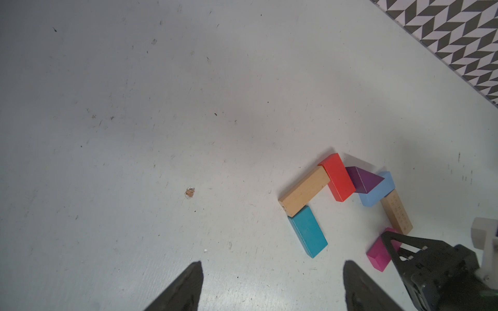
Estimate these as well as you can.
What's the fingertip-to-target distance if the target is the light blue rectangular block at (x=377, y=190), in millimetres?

Approx. 253 mm.

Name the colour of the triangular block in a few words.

Purple

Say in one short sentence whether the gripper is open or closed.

The gripper is open.

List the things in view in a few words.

Coloured blocks, gripper fingers, a black mechanical device, a patterned surface

